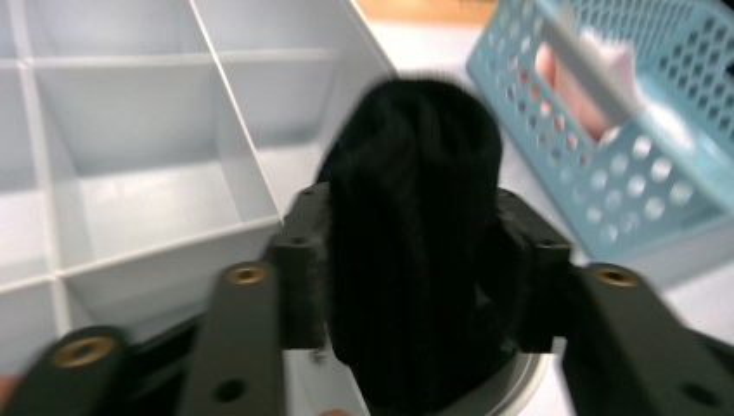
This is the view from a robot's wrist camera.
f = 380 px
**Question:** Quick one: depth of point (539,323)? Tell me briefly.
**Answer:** The distance between the lens and point (539,323) is 7.5 cm.

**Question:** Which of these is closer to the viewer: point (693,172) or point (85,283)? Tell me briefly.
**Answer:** Of point (693,172) and point (85,283), the lower depth value goes to point (85,283).

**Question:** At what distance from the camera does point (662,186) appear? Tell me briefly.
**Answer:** The z-distance from the camera to point (662,186) is 19.8 cm.

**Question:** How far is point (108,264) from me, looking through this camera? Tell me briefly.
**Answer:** The camera sees point (108,264) at a depth of 10.1 cm.

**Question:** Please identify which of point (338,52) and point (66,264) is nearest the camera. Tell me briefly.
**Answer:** From the camera's viewpoint, the closer of point (338,52) and point (66,264) is point (66,264).

